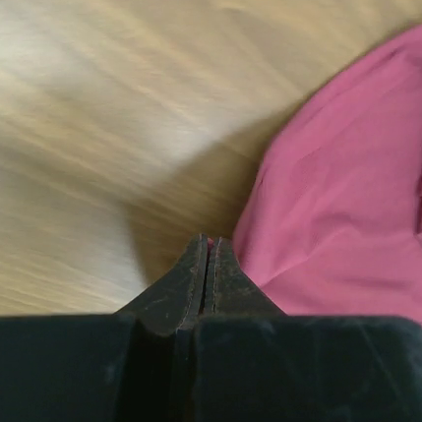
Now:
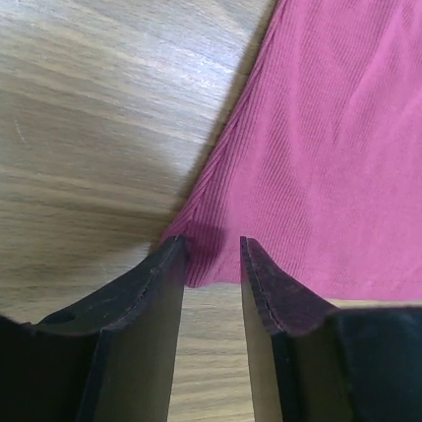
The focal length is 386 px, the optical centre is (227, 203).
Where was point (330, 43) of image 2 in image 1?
hidden
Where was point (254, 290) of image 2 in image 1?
on the gripper
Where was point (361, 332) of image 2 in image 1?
on the gripper
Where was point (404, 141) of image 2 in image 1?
hidden
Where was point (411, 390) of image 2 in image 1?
on the gripper
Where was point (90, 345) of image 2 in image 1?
on the gripper
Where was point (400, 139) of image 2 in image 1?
hidden
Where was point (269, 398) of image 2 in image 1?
on the gripper
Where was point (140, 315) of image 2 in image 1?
on the gripper
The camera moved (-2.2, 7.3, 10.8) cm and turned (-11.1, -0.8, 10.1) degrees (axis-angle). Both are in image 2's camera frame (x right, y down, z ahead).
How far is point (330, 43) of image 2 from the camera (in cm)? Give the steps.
Match in image 1: hidden, so can't triangulate
Depth ~ 16.6 cm
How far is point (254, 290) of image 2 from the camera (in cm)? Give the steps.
Match in image 1: it moves with the camera, so can't triangulate
Depth ~ 9.3 cm
